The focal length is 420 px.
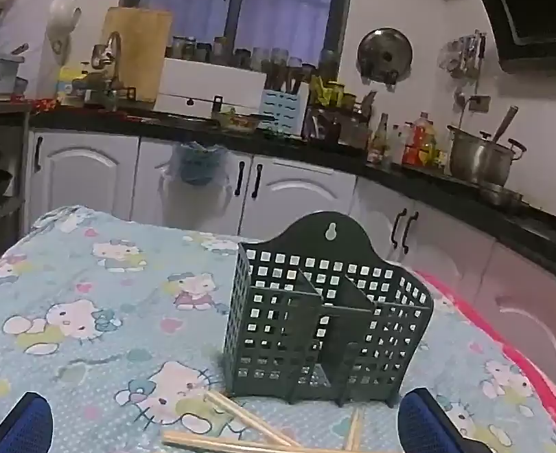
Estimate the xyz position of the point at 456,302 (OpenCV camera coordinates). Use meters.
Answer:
(0.338, 0.130, 0.738)

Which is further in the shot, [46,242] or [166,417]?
[46,242]

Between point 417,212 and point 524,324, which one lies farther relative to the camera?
point 417,212

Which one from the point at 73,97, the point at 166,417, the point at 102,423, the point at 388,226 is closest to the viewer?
the point at 102,423

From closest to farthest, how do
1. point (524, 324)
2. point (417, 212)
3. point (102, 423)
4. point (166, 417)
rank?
point (102, 423)
point (166, 417)
point (524, 324)
point (417, 212)

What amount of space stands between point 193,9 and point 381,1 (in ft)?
3.167

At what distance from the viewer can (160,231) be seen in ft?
2.492

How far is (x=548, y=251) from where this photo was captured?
2.145ft

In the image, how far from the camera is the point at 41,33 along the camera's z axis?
4.784ft

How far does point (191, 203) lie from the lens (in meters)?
1.511

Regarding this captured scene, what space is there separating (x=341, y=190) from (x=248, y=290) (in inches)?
51.85

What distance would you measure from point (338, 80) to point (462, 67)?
2.089 feet

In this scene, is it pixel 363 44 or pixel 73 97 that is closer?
pixel 73 97

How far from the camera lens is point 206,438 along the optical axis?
0.276 m

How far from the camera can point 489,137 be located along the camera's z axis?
1.277m

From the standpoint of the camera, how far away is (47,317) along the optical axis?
0.388 m

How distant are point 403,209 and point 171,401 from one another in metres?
1.059

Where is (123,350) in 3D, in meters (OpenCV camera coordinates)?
(-0.145, 0.116, 0.368)

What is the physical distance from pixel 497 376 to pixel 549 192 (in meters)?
1.097

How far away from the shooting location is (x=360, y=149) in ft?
6.497

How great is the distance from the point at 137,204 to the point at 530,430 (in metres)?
1.392

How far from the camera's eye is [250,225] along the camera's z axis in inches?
61.89

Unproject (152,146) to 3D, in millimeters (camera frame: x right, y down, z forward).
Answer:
(-435, -291, 1432)
